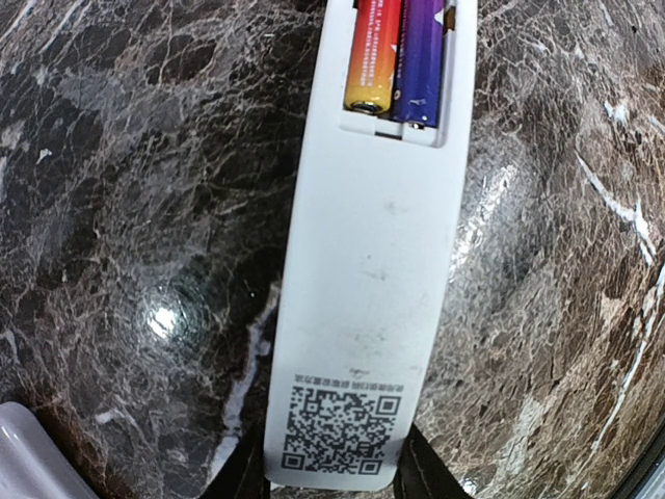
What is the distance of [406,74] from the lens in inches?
2.74

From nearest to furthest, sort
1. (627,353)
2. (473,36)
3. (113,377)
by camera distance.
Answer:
(473,36), (113,377), (627,353)

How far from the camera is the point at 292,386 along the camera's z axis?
74 mm

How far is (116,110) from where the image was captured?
0.08m

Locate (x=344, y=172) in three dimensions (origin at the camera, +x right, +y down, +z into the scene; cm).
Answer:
(0.4, -1.6, 7.0)

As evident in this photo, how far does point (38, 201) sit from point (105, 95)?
1.41 inches

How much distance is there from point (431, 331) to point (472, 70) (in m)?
0.06

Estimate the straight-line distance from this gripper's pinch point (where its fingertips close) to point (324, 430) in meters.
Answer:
0.02

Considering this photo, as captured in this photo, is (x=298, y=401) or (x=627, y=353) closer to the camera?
(x=298, y=401)

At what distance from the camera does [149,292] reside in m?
0.09

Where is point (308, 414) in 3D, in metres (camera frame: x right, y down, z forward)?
(-0.003, 0.037, 0.075)

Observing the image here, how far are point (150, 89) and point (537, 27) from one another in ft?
0.41

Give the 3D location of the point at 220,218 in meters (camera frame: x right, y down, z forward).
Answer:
(-0.026, -0.008, 0.087)

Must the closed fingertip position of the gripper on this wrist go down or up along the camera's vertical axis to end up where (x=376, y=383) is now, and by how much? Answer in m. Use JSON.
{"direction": "up", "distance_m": 0.025}

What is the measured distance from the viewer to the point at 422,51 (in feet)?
0.23

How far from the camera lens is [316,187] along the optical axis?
70mm

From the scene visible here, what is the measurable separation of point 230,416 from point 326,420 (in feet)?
0.12

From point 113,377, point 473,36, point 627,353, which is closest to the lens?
point 473,36

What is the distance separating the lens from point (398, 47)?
7.0 cm

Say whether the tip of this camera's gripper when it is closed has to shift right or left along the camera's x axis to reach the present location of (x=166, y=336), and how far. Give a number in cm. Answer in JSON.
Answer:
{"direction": "left", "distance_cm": 4.5}

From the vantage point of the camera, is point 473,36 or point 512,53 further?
point 512,53

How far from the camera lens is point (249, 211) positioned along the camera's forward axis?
0.09 meters

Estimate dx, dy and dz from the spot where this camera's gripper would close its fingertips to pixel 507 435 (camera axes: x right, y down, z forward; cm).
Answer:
(6.7, 1.5, 1.7)

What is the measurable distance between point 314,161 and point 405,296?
1.32 inches

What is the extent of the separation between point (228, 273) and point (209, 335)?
0.058 feet

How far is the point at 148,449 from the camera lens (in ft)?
0.30
